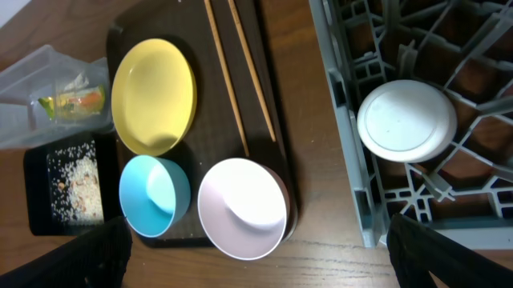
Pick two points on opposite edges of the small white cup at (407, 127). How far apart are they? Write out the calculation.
Actual span ≈ 6.0 cm
Endpoints: (407, 80), (407, 162)
Span in the image = 162 - 80 = 82 px
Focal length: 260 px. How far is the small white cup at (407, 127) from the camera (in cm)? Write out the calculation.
Distance = focal length * actual span / span in the image = 260 * 6.0 / 82 = 19.0 cm
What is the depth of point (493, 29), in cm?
17.7
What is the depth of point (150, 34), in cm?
43.0
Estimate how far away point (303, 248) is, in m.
0.316
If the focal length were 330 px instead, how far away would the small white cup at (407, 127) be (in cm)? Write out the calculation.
Distance = focal length * actual span / span in the image = 330 * 6.0 / 82 = 24.1 cm
